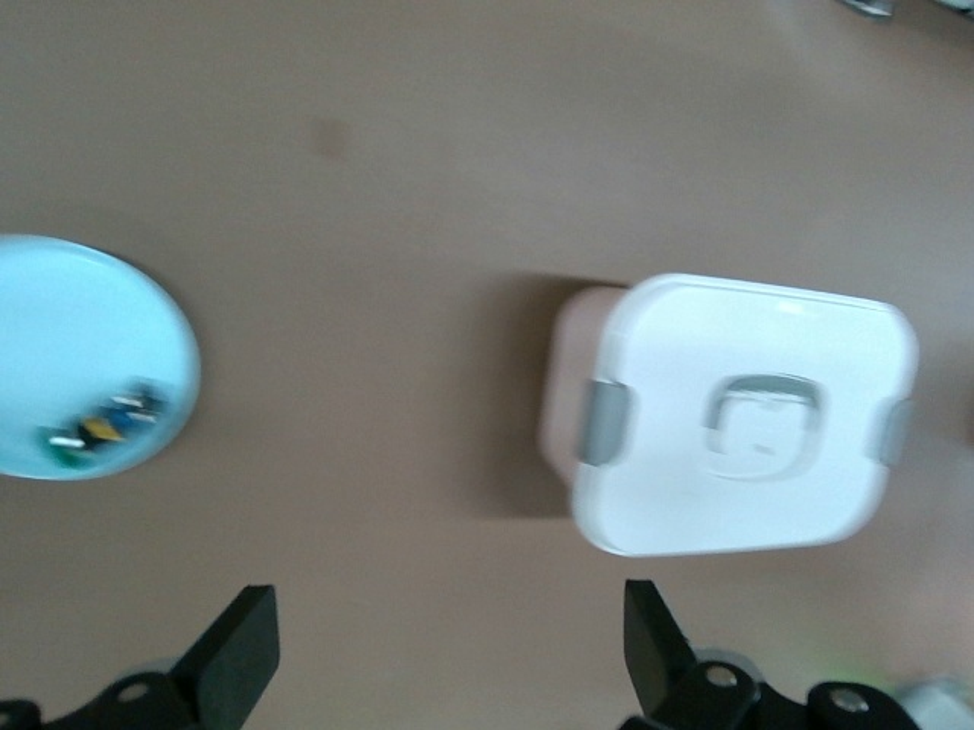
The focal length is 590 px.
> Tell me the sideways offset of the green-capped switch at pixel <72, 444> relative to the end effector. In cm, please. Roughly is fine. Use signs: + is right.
-30
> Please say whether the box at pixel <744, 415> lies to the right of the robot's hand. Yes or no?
Yes
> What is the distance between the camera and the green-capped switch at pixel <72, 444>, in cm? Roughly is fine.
44
